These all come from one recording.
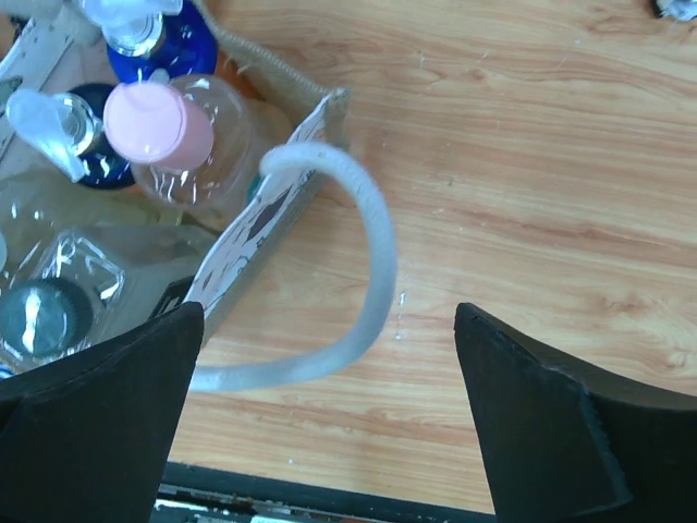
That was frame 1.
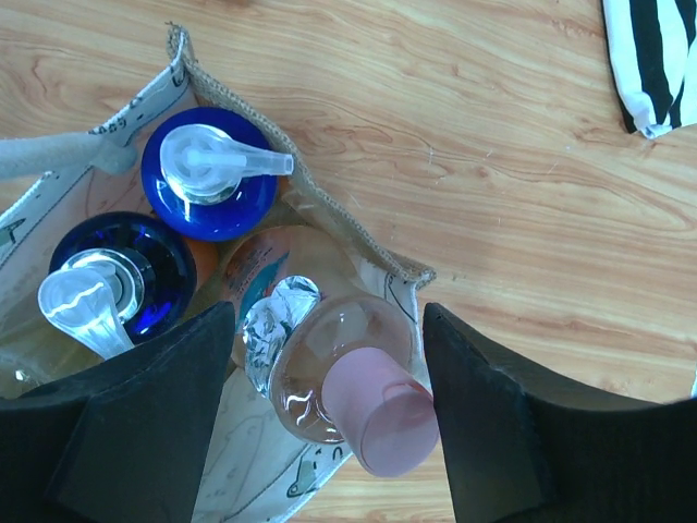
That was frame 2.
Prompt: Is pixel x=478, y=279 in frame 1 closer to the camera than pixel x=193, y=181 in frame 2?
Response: No.

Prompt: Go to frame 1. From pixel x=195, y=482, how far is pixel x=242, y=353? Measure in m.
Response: ~0.137 m.

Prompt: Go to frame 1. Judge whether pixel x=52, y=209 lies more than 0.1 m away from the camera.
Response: Yes.

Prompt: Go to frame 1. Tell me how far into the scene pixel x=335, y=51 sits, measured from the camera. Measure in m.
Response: ~0.342 m.

